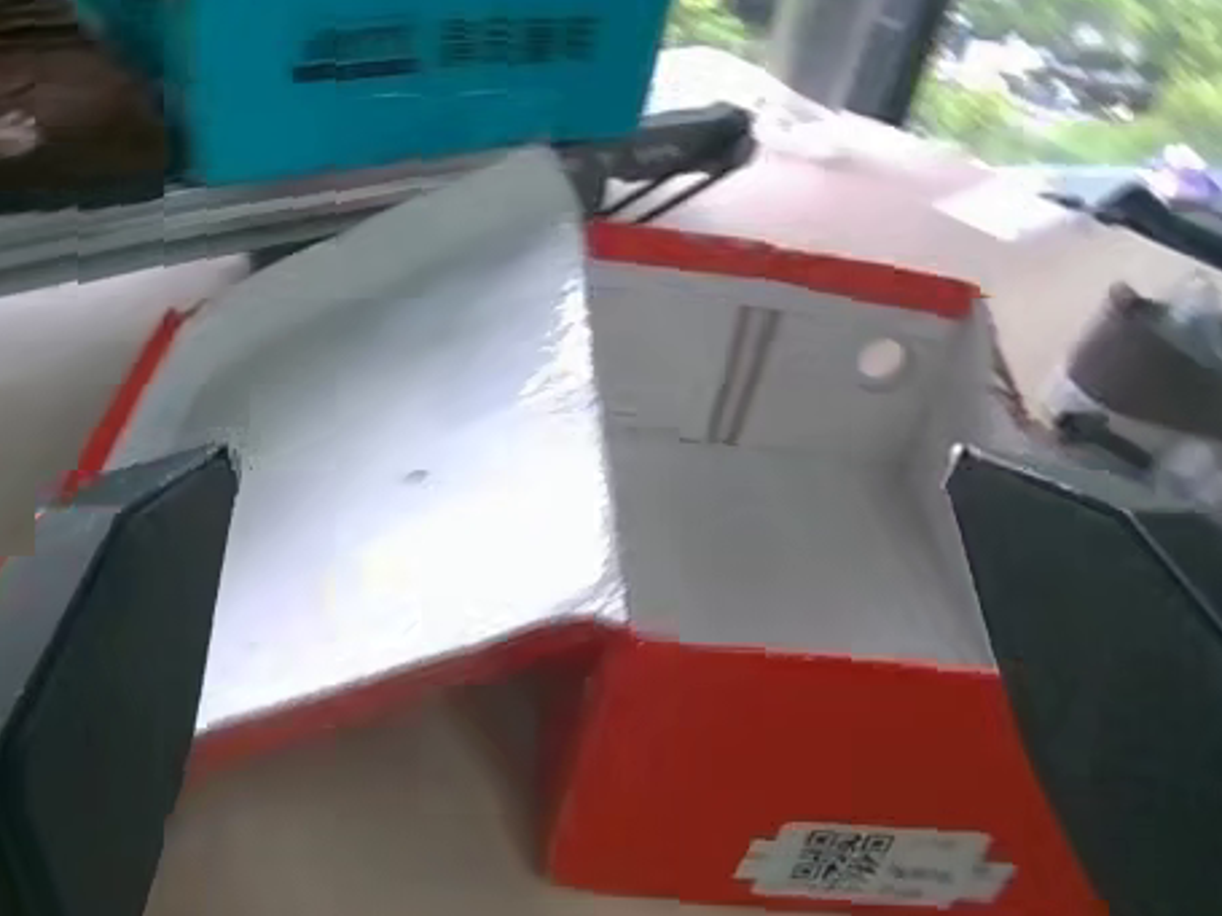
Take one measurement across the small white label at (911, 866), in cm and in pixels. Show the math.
Real size ≈ 6.3 cm
Edges: (743, 858), (1011, 872)
Size in pixels = √((1011 - 743)² + (872 - 858)²) = 268 px
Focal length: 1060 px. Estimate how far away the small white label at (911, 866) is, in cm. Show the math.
Distance from the camera = focal length × real size / size in pixels = 1060 × 6.3 / 268 = 24.9 cm
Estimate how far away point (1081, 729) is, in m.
0.083
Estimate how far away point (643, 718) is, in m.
0.219
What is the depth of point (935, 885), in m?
0.246
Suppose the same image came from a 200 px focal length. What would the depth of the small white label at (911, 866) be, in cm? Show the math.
Distance from the camera = focal length × real size / size in pixels = 200 × 6.3 / 268 = 4.7 cm
